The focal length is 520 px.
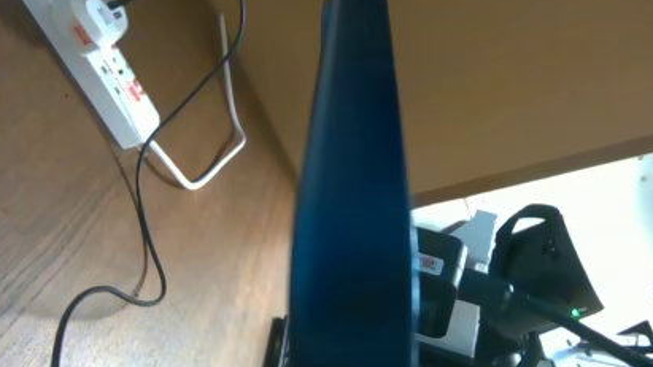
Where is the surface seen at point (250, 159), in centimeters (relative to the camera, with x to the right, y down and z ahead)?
(-12.2, -3.9, 84.9)

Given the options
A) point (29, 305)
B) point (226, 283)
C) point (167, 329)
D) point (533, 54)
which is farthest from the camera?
point (533, 54)

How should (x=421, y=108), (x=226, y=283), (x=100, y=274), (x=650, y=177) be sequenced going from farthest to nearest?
(x=650, y=177) > (x=421, y=108) > (x=226, y=283) > (x=100, y=274)

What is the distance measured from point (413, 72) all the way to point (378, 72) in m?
0.828

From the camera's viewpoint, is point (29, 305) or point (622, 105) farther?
point (622, 105)

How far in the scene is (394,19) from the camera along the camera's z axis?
84.4 cm

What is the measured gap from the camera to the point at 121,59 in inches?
21.68

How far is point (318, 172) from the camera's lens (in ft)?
0.240

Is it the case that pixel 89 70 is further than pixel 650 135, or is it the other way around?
pixel 650 135

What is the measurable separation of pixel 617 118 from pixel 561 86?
0.119 metres

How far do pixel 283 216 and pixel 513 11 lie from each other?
0.513 metres

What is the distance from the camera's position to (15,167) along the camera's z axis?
422 mm

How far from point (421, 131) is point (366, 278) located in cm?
90.7

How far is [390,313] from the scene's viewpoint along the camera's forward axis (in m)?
0.063

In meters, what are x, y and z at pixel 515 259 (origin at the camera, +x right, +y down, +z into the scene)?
(0.106, 0.043, 0.283)

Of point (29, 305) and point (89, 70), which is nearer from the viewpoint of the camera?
point (29, 305)

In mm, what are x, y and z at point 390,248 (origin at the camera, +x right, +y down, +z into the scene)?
(8, 8, 65)

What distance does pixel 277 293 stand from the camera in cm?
80.2

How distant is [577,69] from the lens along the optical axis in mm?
831

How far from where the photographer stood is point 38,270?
41.5 cm

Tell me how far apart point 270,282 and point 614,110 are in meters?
0.648

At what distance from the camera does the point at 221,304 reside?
64.6 cm

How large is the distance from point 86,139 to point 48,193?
7.9cm
